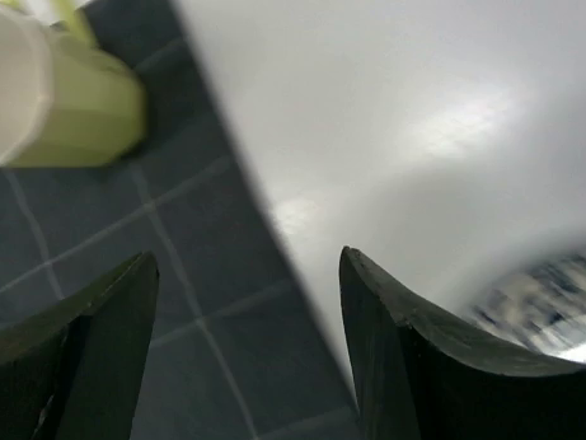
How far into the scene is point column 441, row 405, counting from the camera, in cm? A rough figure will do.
about 7 centimeters

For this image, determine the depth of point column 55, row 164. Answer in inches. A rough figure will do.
about 10 inches

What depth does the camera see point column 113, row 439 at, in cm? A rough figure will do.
about 10 centimeters

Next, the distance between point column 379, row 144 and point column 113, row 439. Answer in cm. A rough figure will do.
about 22 centimeters

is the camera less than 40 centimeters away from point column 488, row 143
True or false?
true

